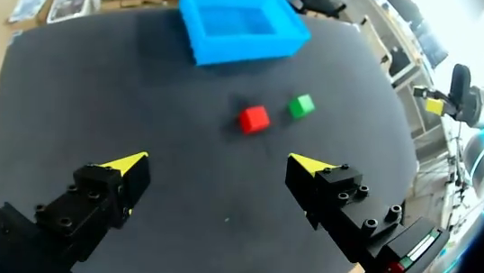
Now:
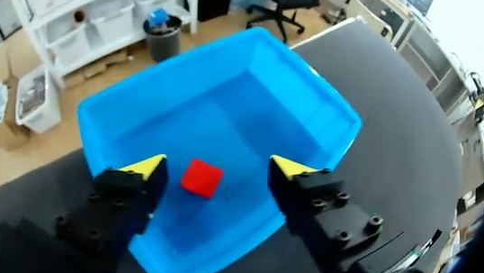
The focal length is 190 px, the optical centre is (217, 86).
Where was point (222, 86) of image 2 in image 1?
[244, 9]
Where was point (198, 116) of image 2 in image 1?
[228, 15]
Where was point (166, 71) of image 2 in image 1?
out of view
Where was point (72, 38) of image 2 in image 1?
out of view
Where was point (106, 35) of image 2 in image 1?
out of view
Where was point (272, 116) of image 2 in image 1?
[265, 31]
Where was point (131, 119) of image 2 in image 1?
[198, 0]
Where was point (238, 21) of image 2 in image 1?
hidden
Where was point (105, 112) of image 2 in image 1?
out of view
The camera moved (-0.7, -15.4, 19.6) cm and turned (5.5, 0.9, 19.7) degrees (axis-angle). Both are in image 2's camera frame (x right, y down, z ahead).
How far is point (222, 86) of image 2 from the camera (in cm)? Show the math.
Match in image 1: (244, 9)
Lens distortion: too large to triangulate
Depth: about 25.1 cm
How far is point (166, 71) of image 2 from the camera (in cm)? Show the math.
Match in image 1: out of view, so can't triangulate
Depth: about 17.8 cm
